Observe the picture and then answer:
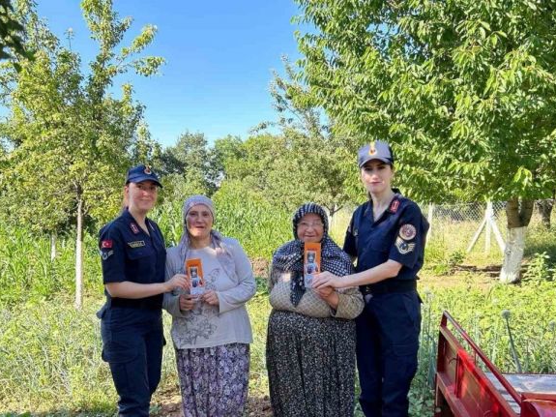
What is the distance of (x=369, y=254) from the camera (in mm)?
2571

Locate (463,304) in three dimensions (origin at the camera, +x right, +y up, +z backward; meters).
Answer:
(1.76, -0.91, -4.59)

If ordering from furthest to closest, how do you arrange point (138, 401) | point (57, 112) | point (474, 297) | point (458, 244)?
point (458, 244) > point (57, 112) > point (474, 297) > point (138, 401)

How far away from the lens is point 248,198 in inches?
793

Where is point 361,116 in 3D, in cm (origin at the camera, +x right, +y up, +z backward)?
(127, 140, -731)

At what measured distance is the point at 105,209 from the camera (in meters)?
6.28

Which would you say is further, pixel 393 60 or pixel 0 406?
pixel 393 60

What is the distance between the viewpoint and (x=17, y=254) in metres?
8.17

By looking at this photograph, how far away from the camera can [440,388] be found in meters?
2.46

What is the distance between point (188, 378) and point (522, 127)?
5.98 m

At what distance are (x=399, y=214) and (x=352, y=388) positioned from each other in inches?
41.0

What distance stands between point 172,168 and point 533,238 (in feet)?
142

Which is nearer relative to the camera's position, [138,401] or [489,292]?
[138,401]

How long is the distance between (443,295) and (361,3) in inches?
177

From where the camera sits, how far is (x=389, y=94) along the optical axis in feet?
22.0

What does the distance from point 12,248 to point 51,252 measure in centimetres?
69

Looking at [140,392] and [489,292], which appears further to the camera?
[489,292]

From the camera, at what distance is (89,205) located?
21.1 ft

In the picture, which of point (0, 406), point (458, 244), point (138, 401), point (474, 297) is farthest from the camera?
point (458, 244)

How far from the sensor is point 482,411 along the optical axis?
1817mm

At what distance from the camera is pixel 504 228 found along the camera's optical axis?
12.8m

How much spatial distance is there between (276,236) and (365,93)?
17.2 feet

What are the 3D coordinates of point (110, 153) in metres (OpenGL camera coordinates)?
(-2.20, 0.72, -6.15)
